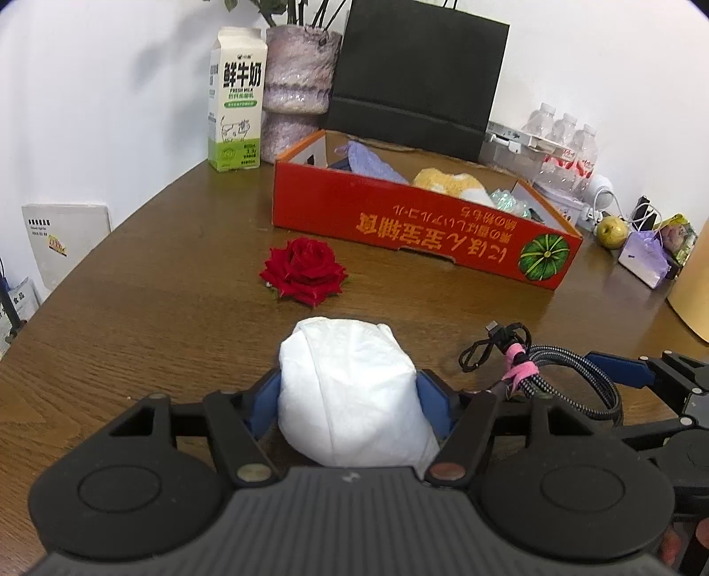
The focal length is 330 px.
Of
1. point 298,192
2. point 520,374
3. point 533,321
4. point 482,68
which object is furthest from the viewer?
point 482,68

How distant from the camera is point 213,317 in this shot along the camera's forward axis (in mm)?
214

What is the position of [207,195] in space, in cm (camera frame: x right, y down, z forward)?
(-18.4, -12.7, 37.8)

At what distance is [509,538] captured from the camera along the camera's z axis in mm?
39

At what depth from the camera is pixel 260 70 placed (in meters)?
0.393

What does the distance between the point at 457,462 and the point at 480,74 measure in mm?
540

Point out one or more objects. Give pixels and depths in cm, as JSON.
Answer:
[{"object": "vase", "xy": [297, 84], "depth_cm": 41.8}, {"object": "red rose", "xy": [306, 270], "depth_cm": 22.7}, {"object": "milk carton", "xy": [235, 98], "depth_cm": 39.8}, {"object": "red cardboard box", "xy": [399, 222], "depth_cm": 30.6}, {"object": "black paper bag", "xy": [417, 75], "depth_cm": 42.4}, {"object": "green fruit", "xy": [613, 231], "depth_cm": 49.0}]

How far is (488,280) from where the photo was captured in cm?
31.5

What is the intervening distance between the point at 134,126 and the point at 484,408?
0.805 meters

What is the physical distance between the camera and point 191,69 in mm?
487

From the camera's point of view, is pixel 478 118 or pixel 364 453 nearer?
pixel 364 453

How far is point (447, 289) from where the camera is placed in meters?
0.289

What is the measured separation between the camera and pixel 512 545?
0.122ft

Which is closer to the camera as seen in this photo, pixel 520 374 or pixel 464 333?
pixel 520 374

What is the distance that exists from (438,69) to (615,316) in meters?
0.434

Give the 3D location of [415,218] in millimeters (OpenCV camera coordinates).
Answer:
(60, -72, 301)

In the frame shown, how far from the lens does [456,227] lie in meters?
0.301

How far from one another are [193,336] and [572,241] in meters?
0.355
